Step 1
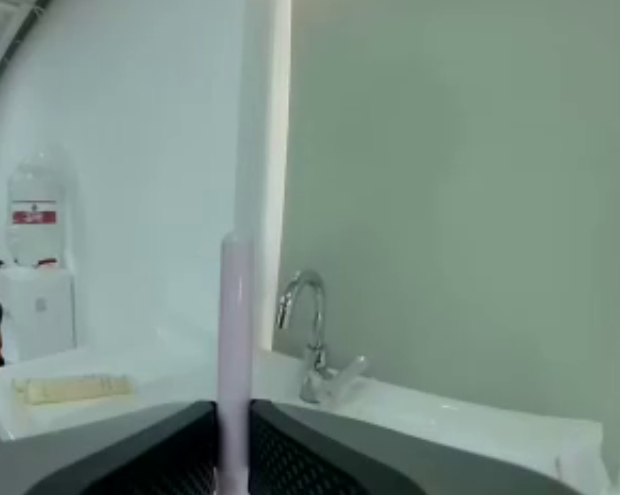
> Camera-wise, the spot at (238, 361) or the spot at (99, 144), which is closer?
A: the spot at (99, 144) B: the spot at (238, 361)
B: the spot at (238, 361)
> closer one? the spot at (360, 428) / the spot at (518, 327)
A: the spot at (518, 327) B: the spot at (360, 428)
B: the spot at (360, 428)
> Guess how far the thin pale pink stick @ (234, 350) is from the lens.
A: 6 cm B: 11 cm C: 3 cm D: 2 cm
B: 11 cm
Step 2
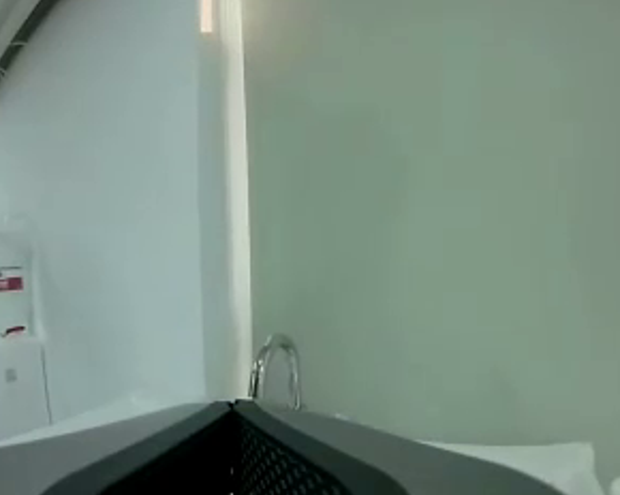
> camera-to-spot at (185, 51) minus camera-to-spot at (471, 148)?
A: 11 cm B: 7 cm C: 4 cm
A: 11 cm
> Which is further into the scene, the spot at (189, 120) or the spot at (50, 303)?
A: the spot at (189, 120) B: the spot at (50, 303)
B: the spot at (50, 303)
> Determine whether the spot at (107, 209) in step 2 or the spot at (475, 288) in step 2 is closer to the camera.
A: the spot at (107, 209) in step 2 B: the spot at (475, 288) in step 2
B: the spot at (475, 288) in step 2
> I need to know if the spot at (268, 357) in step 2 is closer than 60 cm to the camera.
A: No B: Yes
B: Yes
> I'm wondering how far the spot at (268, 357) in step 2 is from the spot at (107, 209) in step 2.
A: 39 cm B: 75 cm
B: 75 cm
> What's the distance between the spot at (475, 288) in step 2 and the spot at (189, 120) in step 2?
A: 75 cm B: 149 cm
A: 75 cm
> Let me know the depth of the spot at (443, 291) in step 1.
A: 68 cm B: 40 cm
A: 68 cm
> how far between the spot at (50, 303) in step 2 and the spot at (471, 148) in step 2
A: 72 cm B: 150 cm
B: 150 cm
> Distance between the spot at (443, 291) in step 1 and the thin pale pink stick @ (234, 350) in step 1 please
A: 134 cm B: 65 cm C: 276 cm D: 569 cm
B: 65 cm
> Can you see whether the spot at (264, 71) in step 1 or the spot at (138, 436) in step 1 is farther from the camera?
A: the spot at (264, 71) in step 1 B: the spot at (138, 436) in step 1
A: the spot at (264, 71) in step 1
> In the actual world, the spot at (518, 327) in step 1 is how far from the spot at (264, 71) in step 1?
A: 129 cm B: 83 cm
B: 83 cm
